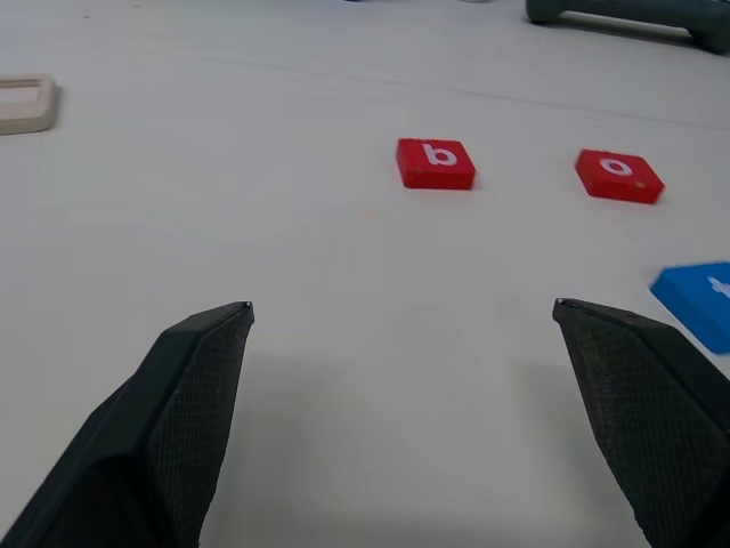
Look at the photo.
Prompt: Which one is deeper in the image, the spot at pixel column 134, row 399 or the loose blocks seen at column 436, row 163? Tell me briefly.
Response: The loose blocks seen at column 436, row 163, by depth.

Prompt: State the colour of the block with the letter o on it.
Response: The block with the letter o is red.

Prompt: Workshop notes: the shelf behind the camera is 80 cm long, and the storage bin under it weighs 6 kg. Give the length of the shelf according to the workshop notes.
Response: 80 cm

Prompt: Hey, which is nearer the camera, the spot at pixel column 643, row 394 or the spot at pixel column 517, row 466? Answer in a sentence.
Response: It looks like the spot at pixel column 643, row 394 is nearer.

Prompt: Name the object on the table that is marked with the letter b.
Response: A small block

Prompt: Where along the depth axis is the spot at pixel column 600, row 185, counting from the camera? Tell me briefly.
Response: Close to 20.3 cm.

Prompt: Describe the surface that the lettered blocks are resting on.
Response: They are resting on a smooth, plain white surface.

